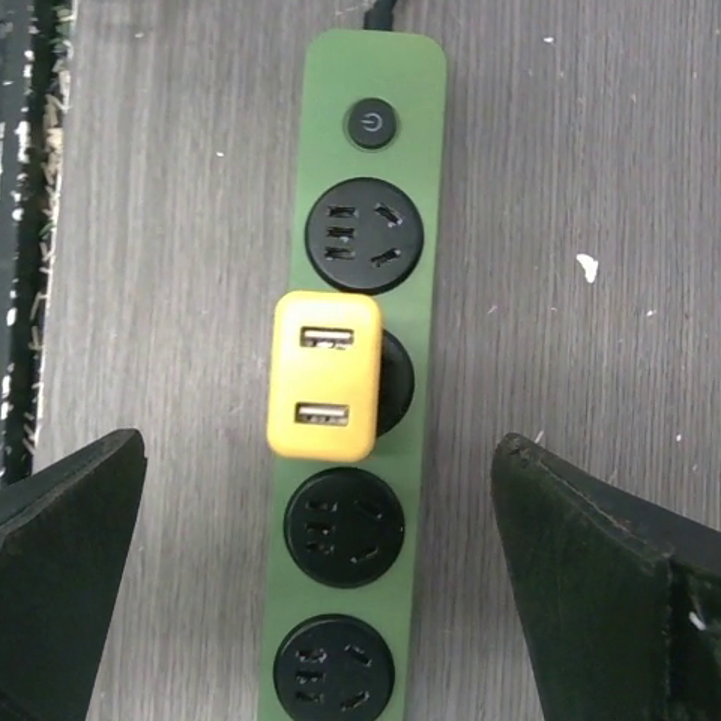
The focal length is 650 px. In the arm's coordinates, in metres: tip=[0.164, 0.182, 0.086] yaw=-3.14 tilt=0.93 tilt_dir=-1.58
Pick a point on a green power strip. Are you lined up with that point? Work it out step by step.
Green power strip: at (374, 138)
Going straight down, the gripper lands at: (312, 446)
Error right in the picture ≈ 0.019 m
Error up in the picture ≈ 0.091 m
Picture right, in the arm's axes = (cos(yaw), sin(yaw)) = (cos(-3.14), sin(-3.14)) = (-1.000, -0.002)
Picture up, in the arm's axes = (-sin(yaw), cos(yaw)) = (0.002, -1.000)
Move = error right · picture right + error up · picture up = 0.019 · (-1.000, -0.002) + 0.091 · (0.002, -1.000) = (-0.019, -0.091) m
Goal = tip + move = (0.164, 0.182) + (-0.019, -0.091) = (0.145, 0.091) m
Length of the move = √((-0.019)² + (-0.091)²) = 0.093 m
Lined up (within 0.02 m)? 0.093 ≥ 0.02, so no
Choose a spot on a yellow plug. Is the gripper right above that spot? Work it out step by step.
Yellow plug: at (326, 337)
Going straight down, the gripper lands at: (312, 446)
Error right in the picture ≈ 0.003 m
Error up in the picture ≈ 0.025 m
Picture right, in the arm's axes = (cos(yaw), sin(yaw)) = (cos(-3.14), sin(-3.14)) = (-1.000, -0.002)
Picture up, in the arm's axes = (-sin(yaw), cos(yaw)) = (0.002, -1.000)
Move = error right · picture right + error up · picture up = 0.003 · (-1.000, -0.002) + 0.025 · (0.002, -1.000) = (-0.003, -0.025) m
Goal = tip + move = (0.164, 0.182) + (-0.003, -0.025) = (0.161, 0.157) m
Length of the move = √((-0.003)² + (-0.025)²) = 0.025 m
Lined up (within 0.02 m)? 0.025 ≥ 0.02, so no
